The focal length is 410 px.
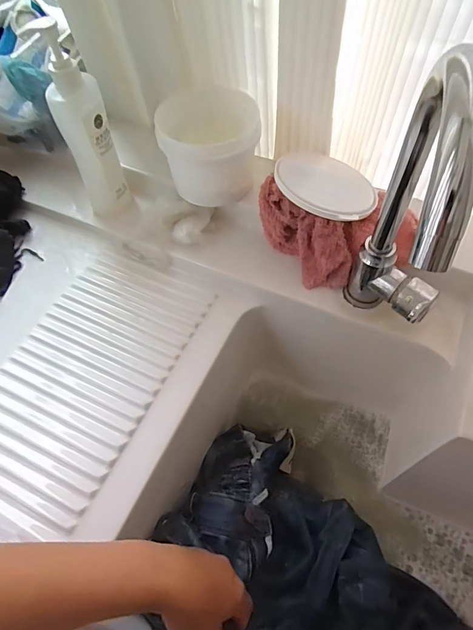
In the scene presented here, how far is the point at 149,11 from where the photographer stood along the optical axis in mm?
481

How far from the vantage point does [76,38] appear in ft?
1.795

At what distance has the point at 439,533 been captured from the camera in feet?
1.667

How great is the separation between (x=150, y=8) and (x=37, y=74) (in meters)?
0.169

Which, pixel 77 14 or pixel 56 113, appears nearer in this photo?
pixel 56 113

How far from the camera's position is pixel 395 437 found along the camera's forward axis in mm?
554

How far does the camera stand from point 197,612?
31.8 cm

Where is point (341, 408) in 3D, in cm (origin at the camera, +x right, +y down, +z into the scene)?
(15.2, 13.5, 59.4)

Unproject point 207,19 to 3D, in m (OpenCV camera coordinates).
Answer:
(-0.032, -0.324, 0.451)

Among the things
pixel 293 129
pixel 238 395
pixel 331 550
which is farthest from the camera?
pixel 238 395

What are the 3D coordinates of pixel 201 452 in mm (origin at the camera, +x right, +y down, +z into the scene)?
(-45, 177, 530)

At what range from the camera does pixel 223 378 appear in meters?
0.519

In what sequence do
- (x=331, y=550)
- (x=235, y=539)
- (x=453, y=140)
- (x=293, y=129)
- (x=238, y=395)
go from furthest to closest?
(x=238, y=395), (x=293, y=129), (x=331, y=550), (x=235, y=539), (x=453, y=140)

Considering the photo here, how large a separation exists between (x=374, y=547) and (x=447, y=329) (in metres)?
0.275

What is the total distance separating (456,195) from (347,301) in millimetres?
296

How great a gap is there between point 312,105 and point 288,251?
0.572 feet

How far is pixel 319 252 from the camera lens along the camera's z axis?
1.607 ft

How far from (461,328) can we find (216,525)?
13.70 inches

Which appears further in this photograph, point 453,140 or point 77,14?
point 77,14

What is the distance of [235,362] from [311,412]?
0.475 feet

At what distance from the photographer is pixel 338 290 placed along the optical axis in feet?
1.654

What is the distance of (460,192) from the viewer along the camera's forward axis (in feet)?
0.669

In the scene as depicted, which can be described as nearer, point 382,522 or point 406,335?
point 406,335
